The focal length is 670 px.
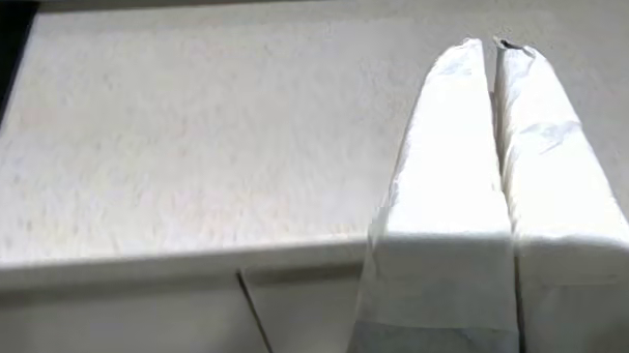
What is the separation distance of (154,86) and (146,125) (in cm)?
3.8

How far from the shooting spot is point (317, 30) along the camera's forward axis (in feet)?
1.88

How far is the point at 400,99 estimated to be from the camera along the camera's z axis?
53.1 centimetres

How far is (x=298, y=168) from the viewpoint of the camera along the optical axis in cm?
51.0

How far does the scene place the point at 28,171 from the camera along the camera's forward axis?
0.53 meters

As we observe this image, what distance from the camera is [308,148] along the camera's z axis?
0.52 metres

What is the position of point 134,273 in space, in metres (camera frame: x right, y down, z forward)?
(-0.123, 0.066, 0.504)

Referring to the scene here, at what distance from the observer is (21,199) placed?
0.51 metres

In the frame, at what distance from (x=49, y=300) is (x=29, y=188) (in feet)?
0.39

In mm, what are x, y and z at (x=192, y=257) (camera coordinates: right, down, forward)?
(-81, 54, 488)

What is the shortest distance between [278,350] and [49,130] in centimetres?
34.4

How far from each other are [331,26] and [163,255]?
0.23m

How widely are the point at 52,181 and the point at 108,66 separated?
0.348ft

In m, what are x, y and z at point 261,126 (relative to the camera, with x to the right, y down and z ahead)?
(-0.039, -0.040, 0.530)

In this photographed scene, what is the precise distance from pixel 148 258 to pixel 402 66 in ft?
0.80

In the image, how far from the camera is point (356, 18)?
578 millimetres

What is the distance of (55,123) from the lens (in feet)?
1.78

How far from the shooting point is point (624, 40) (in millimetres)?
546
